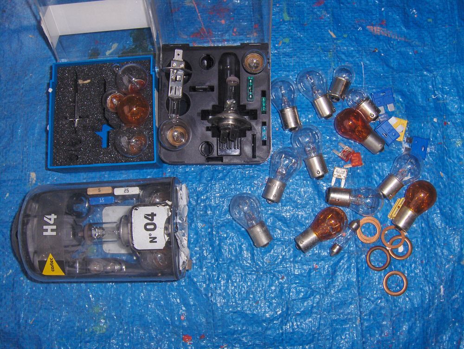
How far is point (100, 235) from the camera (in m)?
0.362
